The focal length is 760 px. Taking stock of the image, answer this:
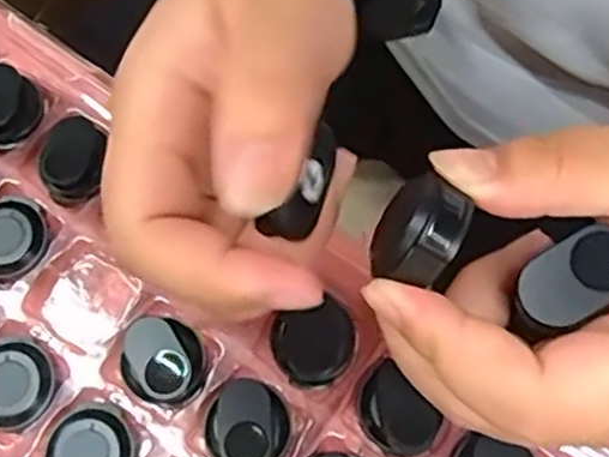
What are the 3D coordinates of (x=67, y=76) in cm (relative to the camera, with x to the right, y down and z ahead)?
(-9.5, -6.2, 30.1)

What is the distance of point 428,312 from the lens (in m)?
0.171

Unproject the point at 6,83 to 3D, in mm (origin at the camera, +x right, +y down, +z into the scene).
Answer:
(-114, -56, 284)

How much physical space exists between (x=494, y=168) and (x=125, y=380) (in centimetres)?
15.5

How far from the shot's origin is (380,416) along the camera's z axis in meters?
0.258

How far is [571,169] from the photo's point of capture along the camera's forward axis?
0.173m

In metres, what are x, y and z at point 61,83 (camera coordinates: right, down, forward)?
(-0.097, -0.058, 0.298)

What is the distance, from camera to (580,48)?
0.306 metres

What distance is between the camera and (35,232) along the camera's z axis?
27.9 cm

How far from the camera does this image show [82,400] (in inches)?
10.34

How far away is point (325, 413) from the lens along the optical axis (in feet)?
0.862

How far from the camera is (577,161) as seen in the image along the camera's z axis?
0.174 meters

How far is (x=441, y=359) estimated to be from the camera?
16.8cm
